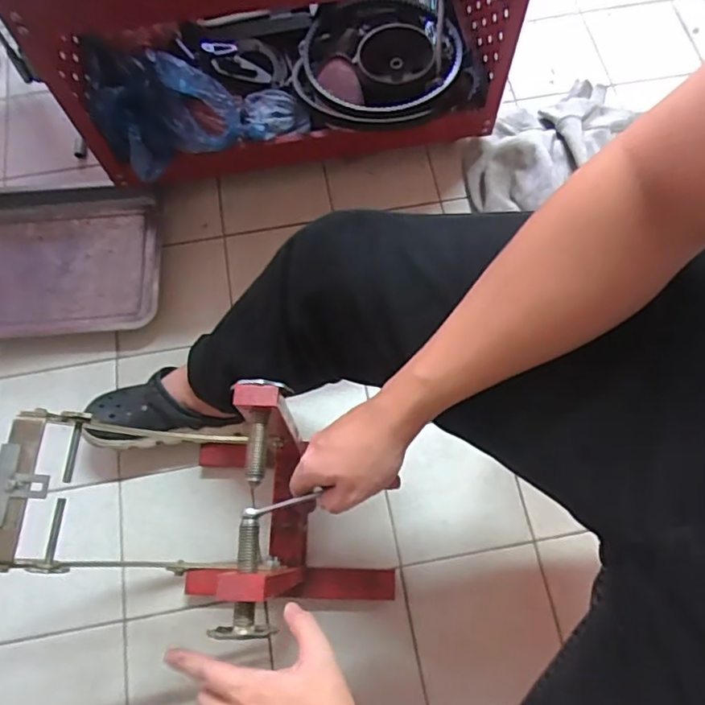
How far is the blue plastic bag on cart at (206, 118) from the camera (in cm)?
87.9
